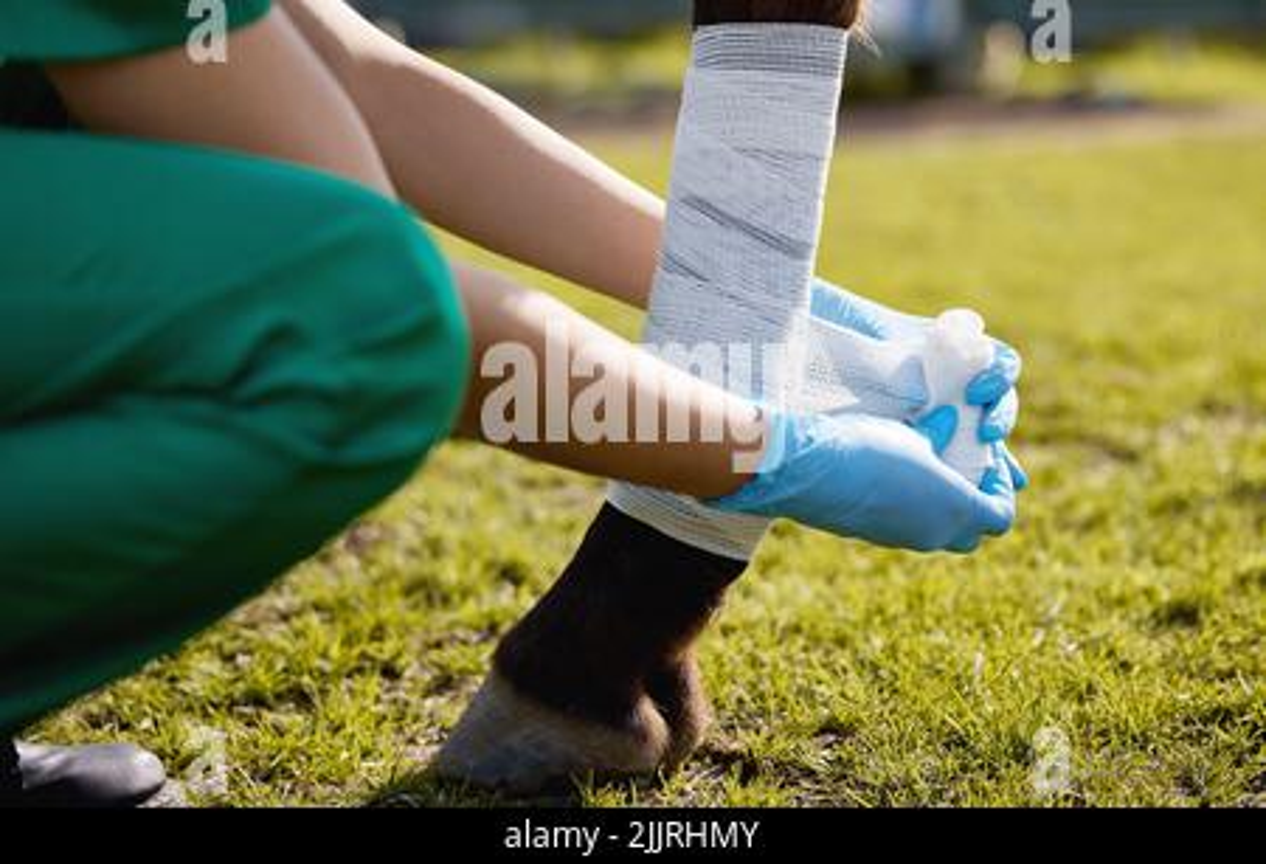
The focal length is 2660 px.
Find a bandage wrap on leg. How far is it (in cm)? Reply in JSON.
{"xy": [749, 234], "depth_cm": 151.6}
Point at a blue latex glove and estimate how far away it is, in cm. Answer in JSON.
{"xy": [876, 482], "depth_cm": 139.8}
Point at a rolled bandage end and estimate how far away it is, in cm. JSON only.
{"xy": [952, 384], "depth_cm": 151.4}
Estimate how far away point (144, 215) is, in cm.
128.7
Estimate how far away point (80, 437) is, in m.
1.293
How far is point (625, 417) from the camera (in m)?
1.357
